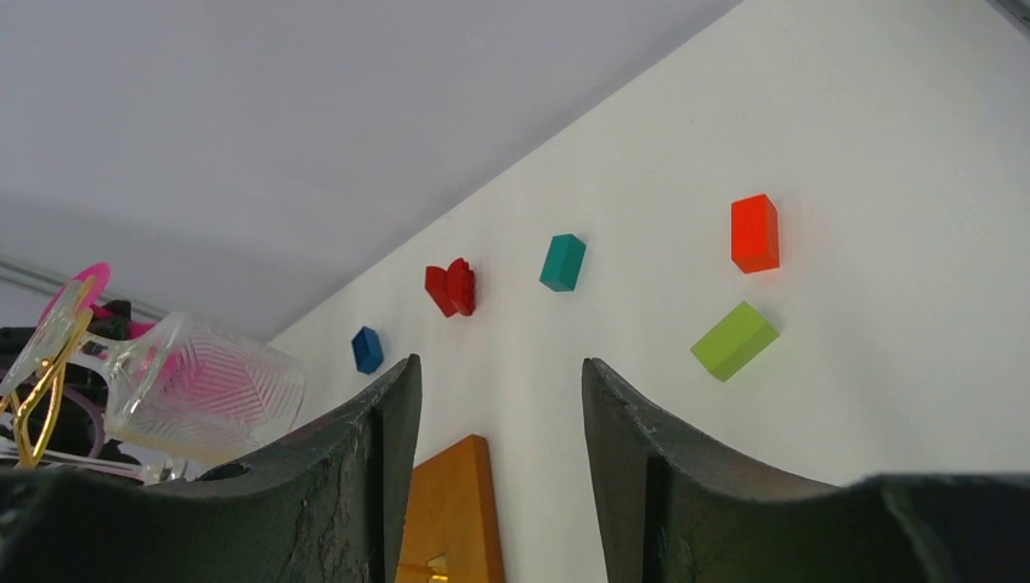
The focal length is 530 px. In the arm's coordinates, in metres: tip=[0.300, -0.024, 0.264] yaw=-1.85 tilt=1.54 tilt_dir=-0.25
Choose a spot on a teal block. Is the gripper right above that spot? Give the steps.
Teal block: at (566, 252)
Going straight down, the gripper lands at: (798, 531)
Error right in the picture ~ -0.121 m
Error up in the picture ~ 0.264 m
Picture right, in the arm's axes = (cos(yaw), sin(yaw)) = (cos(-1.85), sin(-1.85)) = (-0.276, -0.961)
Picture up, in the arm's axes = (-sin(yaw), cos(yaw)) = (0.961, -0.276)
Move = error right * picture right + error up * picture up = -0.121 * (-0.276, -0.961) + 0.264 * (0.961, -0.276) = (0.287, 0.043) m
Target = tip + move = (0.300, -0.024) + (0.287, 0.043) = (0.587, 0.019) m
Distance to move = sqrt(0.287**2 + 0.043**2) = 0.290 m
Lined up (within 0.02 m)? 0.290 >= 0.02, so no
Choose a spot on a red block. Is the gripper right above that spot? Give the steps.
Red block: at (752, 211)
Going straight down, the gripper lands at: (798, 531)
Error right in the picture ~ 0.043 m, after correcting for the viewing angle (in raw pixels, the point is left of the landing spot)
Error up in the picture ~ 0.204 m
Picture right, in the arm's axes = (cos(yaw), sin(yaw)) = (cos(-1.85), sin(-1.85)) = (-0.276, -0.961)
Picture up, in the arm's axes = (-sin(yaw), cos(yaw)) = (0.961, -0.276)
Move = error right * picture right + error up * picture up = 0.043 * (-0.276, -0.961) + 0.204 * (0.961, -0.276) = (0.184, -0.098) m
Target = tip + move = (0.300, -0.024) + (0.184, -0.098) = (0.484, -0.122) m
Distance to move = sqrt(0.184**2 + (-0.098)**2) = 0.208 m
Lined up (within 0.02 m)? 0.208 >= 0.02, so no
